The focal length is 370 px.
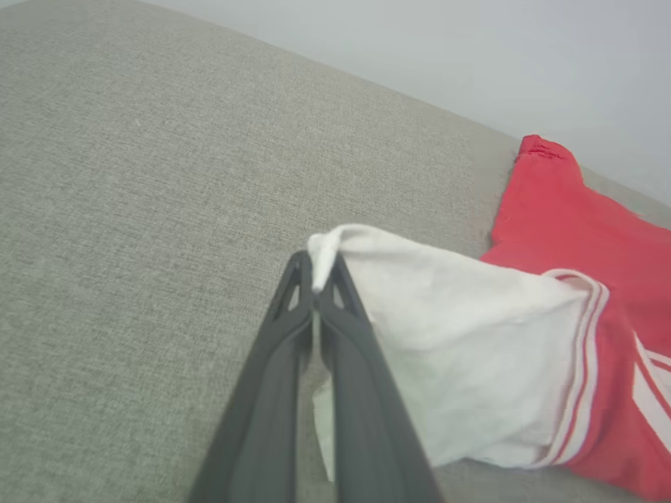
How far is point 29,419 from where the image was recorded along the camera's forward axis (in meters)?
0.124

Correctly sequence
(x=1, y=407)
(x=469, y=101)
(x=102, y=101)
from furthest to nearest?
(x=469, y=101)
(x=102, y=101)
(x=1, y=407)

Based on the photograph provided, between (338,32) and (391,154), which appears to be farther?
(338,32)

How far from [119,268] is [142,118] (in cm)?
12.1

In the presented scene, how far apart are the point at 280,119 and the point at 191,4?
1.390ft

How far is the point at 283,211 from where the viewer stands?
21.9 centimetres

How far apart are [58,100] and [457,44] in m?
0.533

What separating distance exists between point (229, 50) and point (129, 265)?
0.919 feet

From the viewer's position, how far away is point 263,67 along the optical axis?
35.2 cm

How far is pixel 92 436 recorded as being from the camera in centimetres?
12.8

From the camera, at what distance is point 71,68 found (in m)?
0.253

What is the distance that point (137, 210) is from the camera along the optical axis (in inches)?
7.40

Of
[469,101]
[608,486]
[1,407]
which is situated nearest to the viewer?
[1,407]

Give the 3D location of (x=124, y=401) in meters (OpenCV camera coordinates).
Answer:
(-0.078, 0.056, 0.137)

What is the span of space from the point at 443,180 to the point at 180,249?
21.2 centimetres

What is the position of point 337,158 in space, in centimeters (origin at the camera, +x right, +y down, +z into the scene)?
(0.1, -7.0, 27.4)

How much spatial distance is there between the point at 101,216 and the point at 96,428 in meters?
0.100

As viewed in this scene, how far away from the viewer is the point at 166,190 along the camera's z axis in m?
0.201

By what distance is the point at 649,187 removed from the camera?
677 mm

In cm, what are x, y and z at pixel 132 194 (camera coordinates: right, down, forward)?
(-10.8, -3.1, 19.3)

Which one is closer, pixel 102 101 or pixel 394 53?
pixel 102 101

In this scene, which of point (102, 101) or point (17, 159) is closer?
point (17, 159)

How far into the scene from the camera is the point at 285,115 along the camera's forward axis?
29.2cm
